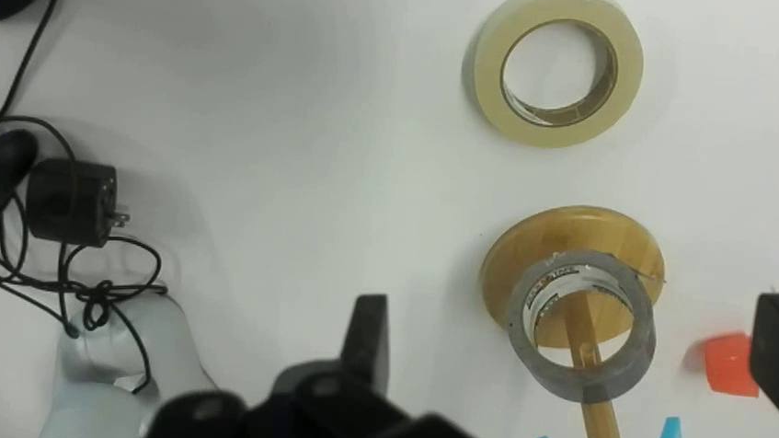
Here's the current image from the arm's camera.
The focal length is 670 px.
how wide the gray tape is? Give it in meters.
It's about 0.100 m across.
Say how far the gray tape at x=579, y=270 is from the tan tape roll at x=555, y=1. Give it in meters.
Around 0.194 m, point to point.
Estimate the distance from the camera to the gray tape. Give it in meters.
I'd say 0.507 m.
